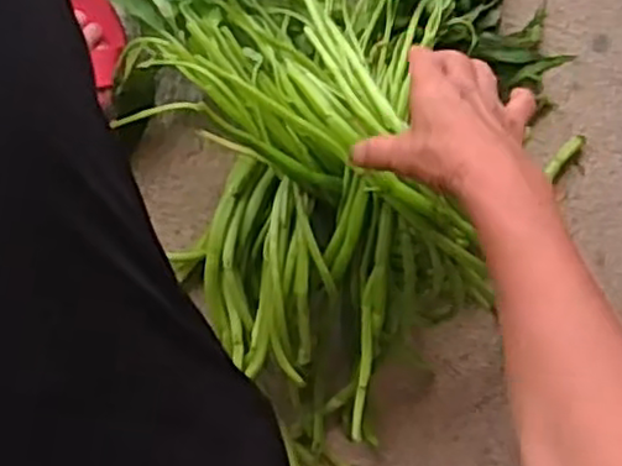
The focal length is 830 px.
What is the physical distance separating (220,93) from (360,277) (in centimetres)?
18.6

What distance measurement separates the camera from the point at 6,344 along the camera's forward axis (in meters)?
0.288

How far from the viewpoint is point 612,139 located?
817 mm

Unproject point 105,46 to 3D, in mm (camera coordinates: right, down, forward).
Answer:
(-168, -153, 671)

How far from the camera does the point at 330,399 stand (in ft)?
2.453

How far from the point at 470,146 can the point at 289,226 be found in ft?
0.756

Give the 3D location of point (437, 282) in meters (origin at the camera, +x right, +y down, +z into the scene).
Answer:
(0.112, 0.042, 0.748)

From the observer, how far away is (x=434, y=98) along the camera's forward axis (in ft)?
1.657

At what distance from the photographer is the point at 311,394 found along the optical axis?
739 mm

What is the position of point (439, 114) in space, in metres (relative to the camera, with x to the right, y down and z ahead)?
(0.076, -0.072, 0.494)

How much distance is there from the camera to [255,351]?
684 millimetres

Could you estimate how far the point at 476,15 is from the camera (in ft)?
2.397

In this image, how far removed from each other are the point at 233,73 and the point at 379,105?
11.3 centimetres

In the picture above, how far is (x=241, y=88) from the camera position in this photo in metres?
0.622

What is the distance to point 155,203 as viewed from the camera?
2.361 ft
